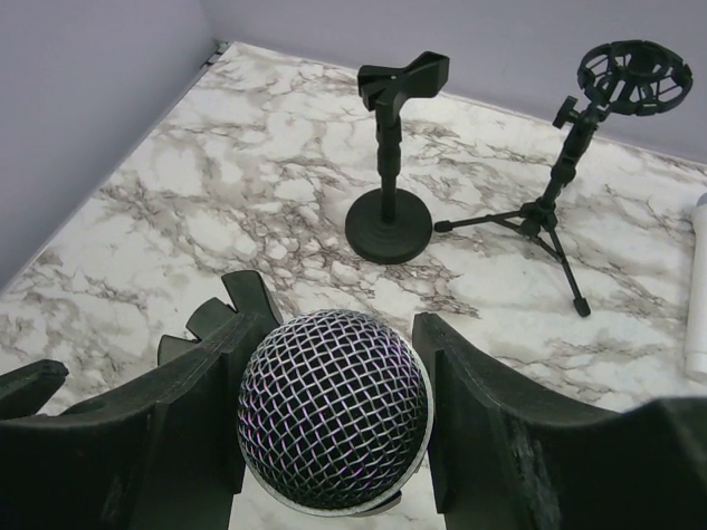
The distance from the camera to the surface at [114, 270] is 558 millimeters.
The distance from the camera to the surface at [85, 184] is 647 millimeters.
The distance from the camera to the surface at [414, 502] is 411 millimeters.
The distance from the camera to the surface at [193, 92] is 714 millimeters.
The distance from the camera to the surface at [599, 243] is 530 millimeters.
